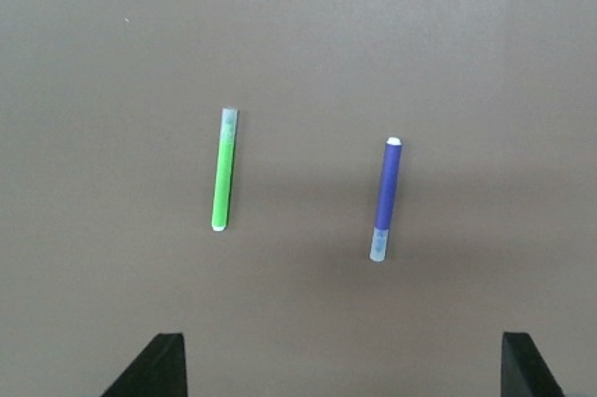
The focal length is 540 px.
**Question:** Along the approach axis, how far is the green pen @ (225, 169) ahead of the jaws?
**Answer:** approx. 40.2 centimetres

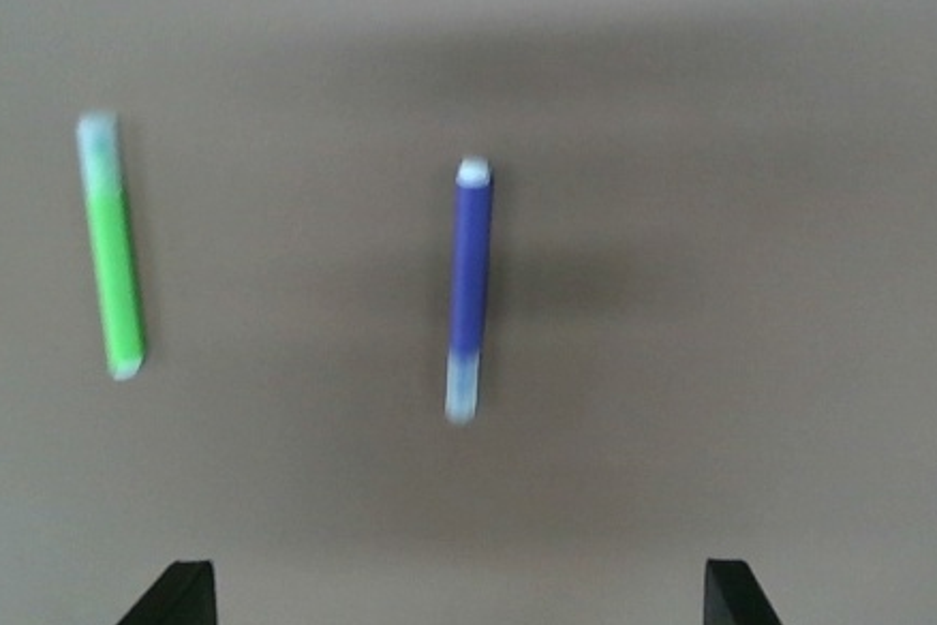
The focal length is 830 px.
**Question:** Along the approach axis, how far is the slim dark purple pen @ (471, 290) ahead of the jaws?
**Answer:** approx. 22.9 centimetres

